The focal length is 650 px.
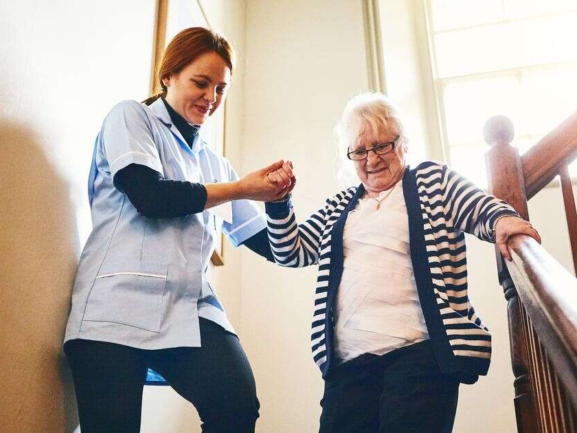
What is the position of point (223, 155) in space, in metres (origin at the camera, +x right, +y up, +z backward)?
(-0.28, 0.26, -2.80)

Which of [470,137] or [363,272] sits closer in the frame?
[363,272]

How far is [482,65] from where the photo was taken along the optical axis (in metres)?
3.52

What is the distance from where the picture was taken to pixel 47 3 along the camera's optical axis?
4.56ft

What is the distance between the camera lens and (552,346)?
2.15ft

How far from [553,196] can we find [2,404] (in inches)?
98.8

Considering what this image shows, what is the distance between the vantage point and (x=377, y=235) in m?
1.48

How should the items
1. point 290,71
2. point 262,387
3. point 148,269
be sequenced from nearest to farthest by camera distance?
point 148,269
point 262,387
point 290,71

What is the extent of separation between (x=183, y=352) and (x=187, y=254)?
20cm

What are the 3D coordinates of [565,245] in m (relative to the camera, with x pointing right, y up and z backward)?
(1.19, -0.13, -2.79)

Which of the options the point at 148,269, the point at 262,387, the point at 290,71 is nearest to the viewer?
the point at 148,269

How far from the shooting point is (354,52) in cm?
320

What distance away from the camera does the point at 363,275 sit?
4.68 ft

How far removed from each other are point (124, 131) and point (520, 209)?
96 centimetres

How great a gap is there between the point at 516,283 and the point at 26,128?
960 mm

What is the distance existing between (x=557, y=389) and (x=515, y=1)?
323 cm

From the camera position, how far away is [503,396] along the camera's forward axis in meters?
2.54

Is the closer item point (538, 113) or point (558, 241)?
point (558, 241)

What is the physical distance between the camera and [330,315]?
1422mm

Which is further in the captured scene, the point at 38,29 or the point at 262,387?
the point at 262,387

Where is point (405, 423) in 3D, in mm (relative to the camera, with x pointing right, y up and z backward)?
(216, -381, -1200)

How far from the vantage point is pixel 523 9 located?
3.59 m

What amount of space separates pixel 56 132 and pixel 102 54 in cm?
35
